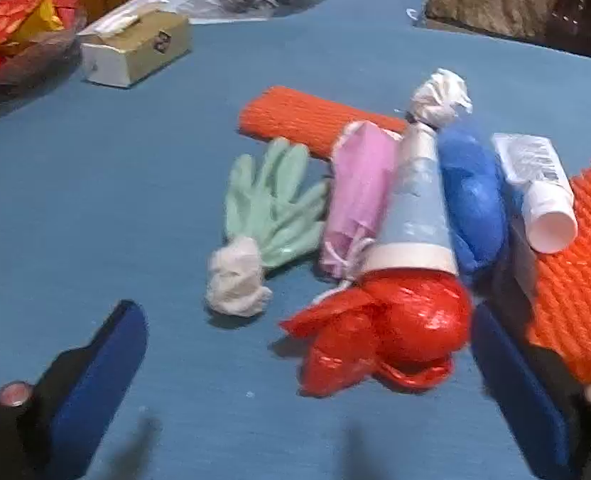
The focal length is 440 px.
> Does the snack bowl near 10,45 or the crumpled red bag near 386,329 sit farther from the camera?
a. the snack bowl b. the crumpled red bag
a
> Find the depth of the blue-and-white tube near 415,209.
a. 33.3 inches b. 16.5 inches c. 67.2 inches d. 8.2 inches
d
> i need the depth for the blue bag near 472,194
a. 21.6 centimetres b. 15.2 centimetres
a
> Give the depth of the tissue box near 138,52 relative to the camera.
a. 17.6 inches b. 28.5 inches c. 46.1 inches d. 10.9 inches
a
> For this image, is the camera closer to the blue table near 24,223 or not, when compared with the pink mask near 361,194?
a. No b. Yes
a
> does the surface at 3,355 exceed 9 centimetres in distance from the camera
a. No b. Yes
b
